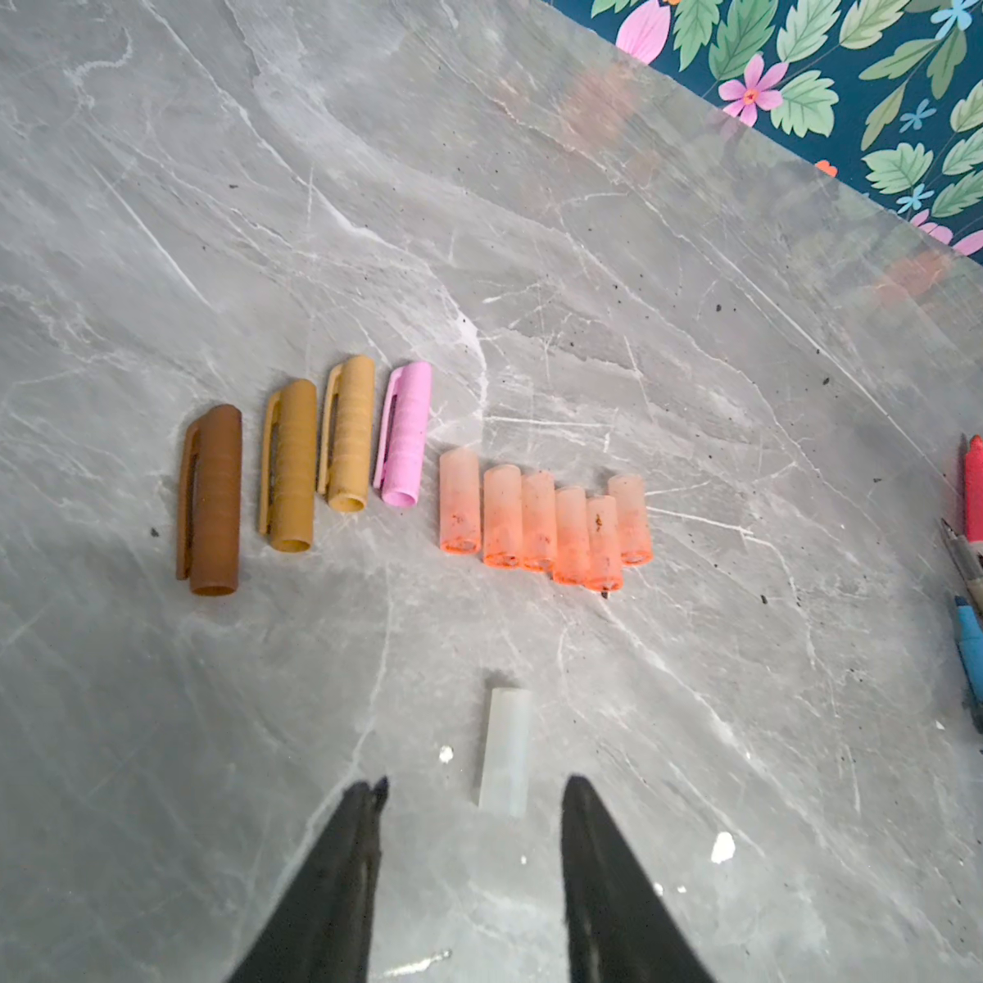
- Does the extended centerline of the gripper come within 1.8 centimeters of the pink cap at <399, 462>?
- no
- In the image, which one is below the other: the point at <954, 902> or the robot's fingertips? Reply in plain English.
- In the image, the point at <954, 902> is below the robot's fingertips.
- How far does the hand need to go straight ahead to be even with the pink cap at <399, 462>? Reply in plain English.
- 12.3 centimeters more.
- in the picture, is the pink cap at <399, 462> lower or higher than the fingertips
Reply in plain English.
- In the picture, the pink cap at <399, 462> appears higher than the fingertips.
